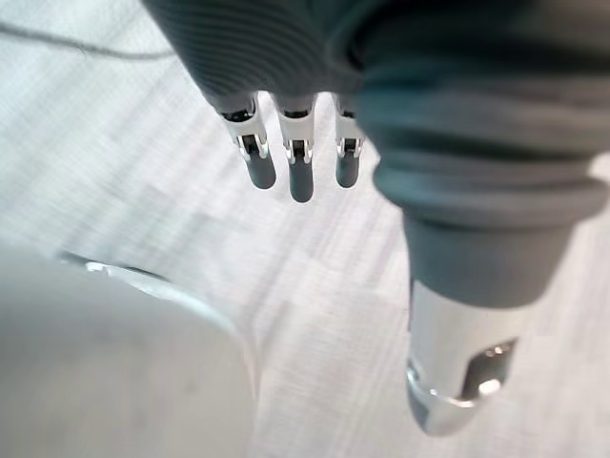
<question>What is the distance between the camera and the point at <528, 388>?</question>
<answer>approx. 0.779 m</answer>
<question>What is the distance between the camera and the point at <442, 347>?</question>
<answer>approx. 0.085 m</answer>
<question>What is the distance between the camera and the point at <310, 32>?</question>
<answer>approx. 0.046 m</answer>
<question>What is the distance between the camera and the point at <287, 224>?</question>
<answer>approx. 0.549 m</answer>
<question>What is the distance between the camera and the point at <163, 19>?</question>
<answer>approx. 0.053 m</answer>
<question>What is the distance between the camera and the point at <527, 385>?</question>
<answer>approx. 0.778 m</answer>
